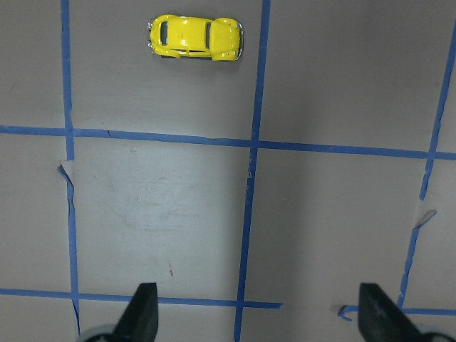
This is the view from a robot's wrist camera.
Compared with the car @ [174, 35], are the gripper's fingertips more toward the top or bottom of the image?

Bottom.

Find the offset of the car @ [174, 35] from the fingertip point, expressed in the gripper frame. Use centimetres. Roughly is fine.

8 cm left, 19 cm up and 24 cm forward.

